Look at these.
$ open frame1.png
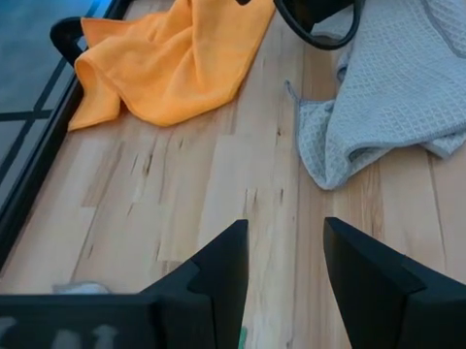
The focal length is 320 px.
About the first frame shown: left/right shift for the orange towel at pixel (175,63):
Left: 124 millimetres
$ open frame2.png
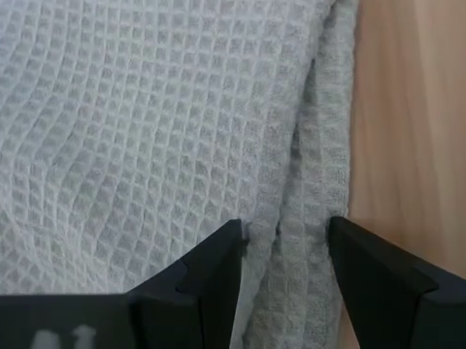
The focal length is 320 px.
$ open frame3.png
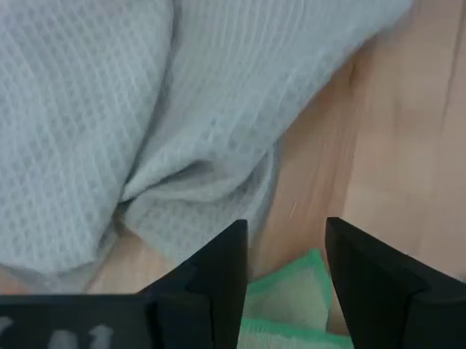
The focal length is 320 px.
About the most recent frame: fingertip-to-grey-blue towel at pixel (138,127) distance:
124 millimetres
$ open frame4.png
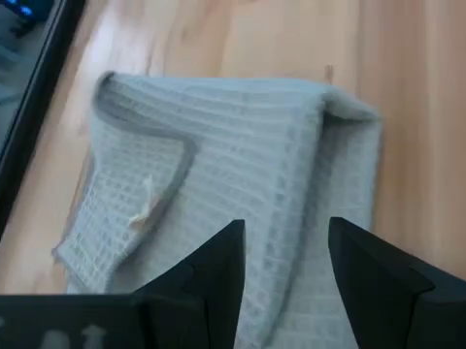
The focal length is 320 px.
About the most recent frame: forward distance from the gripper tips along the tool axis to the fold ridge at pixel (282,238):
28 millimetres
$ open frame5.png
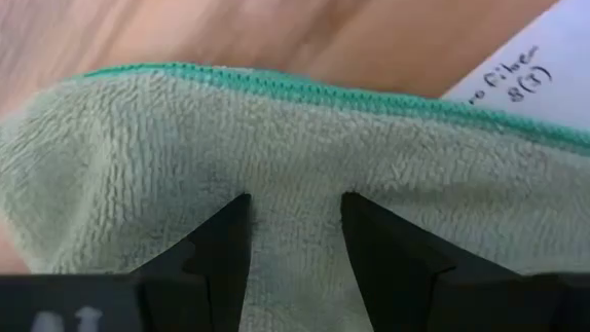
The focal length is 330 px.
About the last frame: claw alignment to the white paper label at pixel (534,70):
Right: 62 millimetres, up: 45 millimetres
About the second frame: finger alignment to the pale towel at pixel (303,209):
Right: 7 millimetres, up: 6 millimetres
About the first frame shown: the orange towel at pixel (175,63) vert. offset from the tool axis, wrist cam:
Up: 56 millimetres
